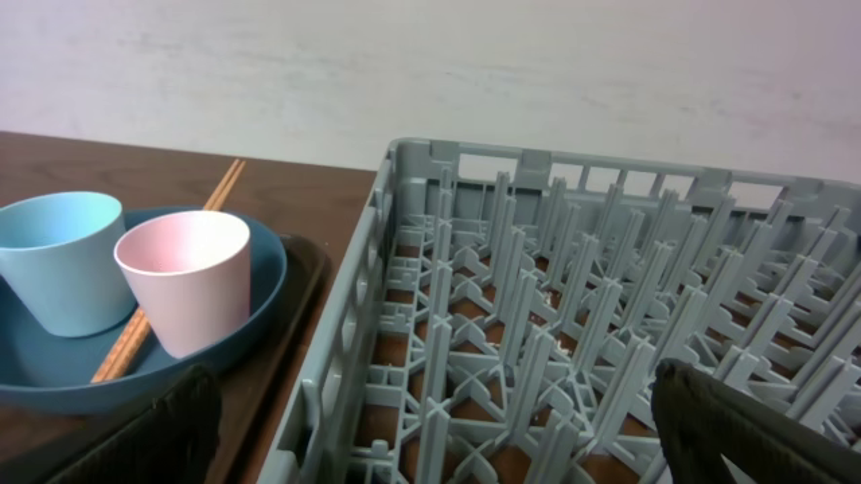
### With pixel x growing to the right, is the gripper's x-coordinate smaller or larger than the light blue cup near <61, 227>'s in the camera image?
A. larger
B. smaller
A

### Which direction, right or left, would you tug the large round blue plate near <49, 363> to get it farther from the middle of the image?
A. left
B. right
A

